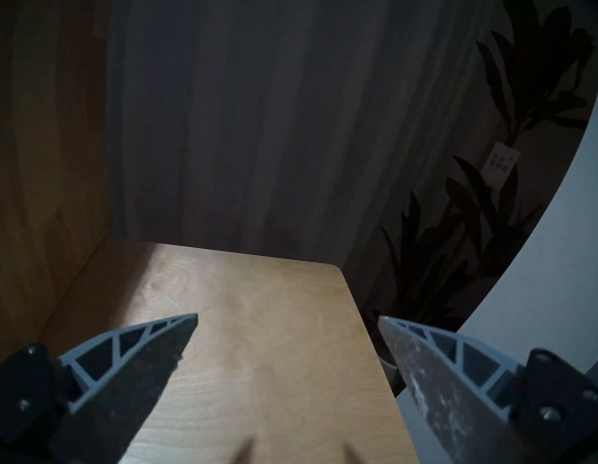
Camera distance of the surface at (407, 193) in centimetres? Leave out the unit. 104.3
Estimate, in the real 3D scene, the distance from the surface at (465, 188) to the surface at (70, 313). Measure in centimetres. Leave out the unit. 101.5
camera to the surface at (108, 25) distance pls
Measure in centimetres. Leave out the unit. 27.9
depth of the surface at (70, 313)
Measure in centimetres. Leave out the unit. 28.5
